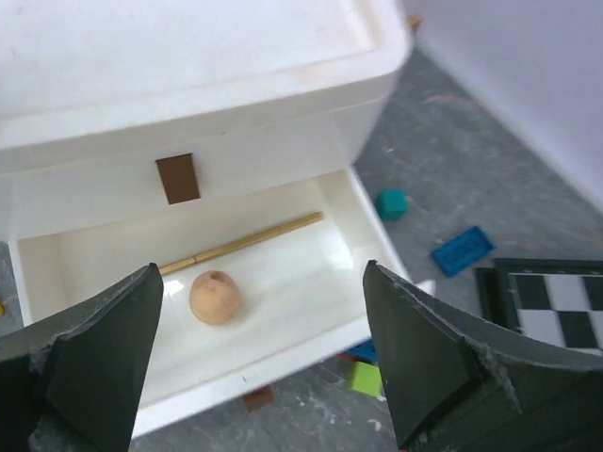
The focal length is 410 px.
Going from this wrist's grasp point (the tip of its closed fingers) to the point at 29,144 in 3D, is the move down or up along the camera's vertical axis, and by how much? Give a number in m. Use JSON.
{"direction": "up", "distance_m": 0.054}

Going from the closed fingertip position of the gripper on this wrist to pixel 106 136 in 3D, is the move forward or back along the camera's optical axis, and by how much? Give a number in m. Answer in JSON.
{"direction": "forward", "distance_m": 0.033}

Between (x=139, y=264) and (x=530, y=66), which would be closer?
(x=139, y=264)

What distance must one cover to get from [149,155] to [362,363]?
270 mm

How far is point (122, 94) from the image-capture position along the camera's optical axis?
0.641 ft

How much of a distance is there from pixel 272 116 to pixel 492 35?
1.429 feet

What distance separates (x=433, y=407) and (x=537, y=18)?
0.519 meters

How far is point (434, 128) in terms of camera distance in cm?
52.0

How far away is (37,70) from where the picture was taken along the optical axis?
0.638 feet

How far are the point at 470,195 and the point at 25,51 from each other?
17.69 inches

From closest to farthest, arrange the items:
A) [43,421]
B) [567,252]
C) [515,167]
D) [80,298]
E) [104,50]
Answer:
[43,421] → [104,50] → [80,298] → [567,252] → [515,167]

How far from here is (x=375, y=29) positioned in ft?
0.737

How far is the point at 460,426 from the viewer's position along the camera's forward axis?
3.11 inches

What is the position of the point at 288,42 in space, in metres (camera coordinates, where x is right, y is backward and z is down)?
(-0.007, -0.222, -0.100)

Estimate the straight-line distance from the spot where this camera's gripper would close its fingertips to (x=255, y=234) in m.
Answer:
0.191

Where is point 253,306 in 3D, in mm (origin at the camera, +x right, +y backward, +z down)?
(-38, -323, 64)

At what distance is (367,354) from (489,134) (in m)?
0.329

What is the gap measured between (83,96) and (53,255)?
6.22 inches

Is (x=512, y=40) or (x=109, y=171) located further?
(x=512, y=40)

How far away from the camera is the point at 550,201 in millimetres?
501

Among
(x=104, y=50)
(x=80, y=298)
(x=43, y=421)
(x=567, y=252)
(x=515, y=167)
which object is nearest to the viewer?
(x=43, y=421)

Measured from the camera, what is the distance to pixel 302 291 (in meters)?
0.333

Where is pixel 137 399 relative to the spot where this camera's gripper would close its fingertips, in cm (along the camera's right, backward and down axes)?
(-3.4, 3.3, 3.4)

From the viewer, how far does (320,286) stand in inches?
13.24

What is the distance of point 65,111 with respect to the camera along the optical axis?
177 millimetres

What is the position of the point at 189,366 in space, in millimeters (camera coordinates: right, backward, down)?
(-85, -301, 107)
